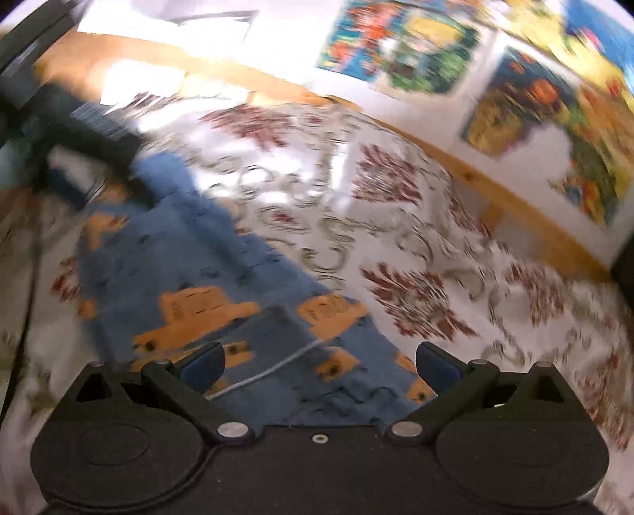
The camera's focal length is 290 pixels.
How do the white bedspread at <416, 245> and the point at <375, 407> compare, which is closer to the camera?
The point at <375, 407> is in front.
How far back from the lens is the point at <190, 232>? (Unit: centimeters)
About 25.3 cm from the camera.
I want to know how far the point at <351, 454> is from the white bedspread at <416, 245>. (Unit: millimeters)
That's roughly 435 mm.
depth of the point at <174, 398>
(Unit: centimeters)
Approximately 6.5 cm.
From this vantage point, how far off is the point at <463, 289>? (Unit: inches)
That's 16.6 in.
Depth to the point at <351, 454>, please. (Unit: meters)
Its depth is about 0.049 m.
